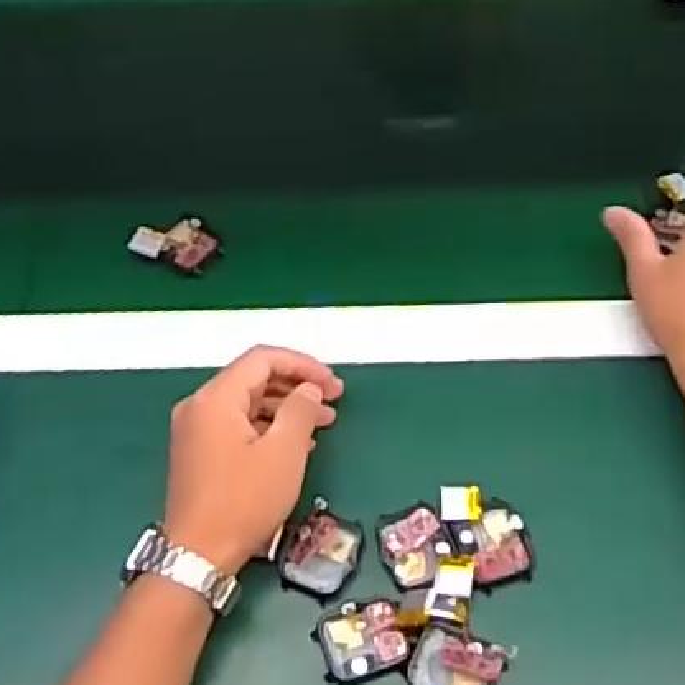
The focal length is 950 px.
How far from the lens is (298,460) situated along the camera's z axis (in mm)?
486

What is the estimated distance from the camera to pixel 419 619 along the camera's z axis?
47.1 centimetres

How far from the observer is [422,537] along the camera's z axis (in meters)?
0.503

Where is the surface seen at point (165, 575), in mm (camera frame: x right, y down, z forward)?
(-84, 111, 449)

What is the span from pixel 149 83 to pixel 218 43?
6.7cm

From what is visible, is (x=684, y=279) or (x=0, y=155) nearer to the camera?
(x=684, y=279)

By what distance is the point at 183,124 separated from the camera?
0.778 metres

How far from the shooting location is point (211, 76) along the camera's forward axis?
0.782 meters

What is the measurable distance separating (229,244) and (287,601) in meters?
0.239

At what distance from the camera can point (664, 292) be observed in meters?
0.527

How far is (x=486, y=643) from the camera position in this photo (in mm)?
470

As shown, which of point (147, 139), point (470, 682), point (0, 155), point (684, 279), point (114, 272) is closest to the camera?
point (470, 682)

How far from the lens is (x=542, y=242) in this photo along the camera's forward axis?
0.628m

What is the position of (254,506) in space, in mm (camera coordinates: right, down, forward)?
(-44, 82, 471)

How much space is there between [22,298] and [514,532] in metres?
0.332

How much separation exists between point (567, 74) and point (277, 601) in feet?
1.770

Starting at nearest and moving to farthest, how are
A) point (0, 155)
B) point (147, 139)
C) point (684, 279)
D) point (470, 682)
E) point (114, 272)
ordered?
1. point (470, 682)
2. point (684, 279)
3. point (114, 272)
4. point (0, 155)
5. point (147, 139)

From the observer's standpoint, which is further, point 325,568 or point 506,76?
point 506,76

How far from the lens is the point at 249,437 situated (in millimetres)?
475

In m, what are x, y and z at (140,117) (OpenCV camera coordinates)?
(-0.159, -0.178, 0.758)

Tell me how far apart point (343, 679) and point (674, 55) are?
0.616 meters

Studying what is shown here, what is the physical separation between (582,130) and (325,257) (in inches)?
13.00

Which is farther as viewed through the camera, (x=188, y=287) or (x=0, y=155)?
(x=0, y=155)
